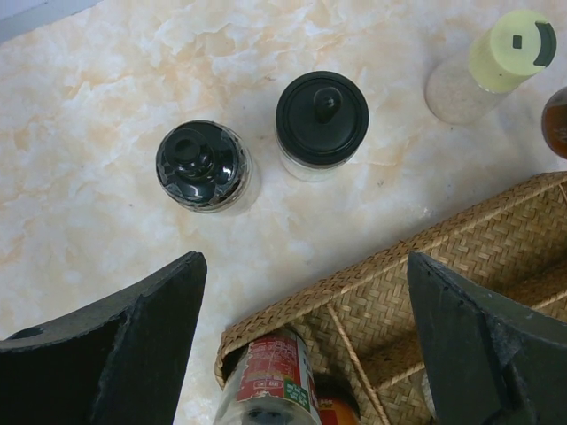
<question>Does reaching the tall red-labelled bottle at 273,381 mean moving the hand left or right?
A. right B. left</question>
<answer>B</answer>
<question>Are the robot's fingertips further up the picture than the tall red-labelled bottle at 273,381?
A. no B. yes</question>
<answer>B</answer>
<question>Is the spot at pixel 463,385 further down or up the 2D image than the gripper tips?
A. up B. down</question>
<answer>B</answer>
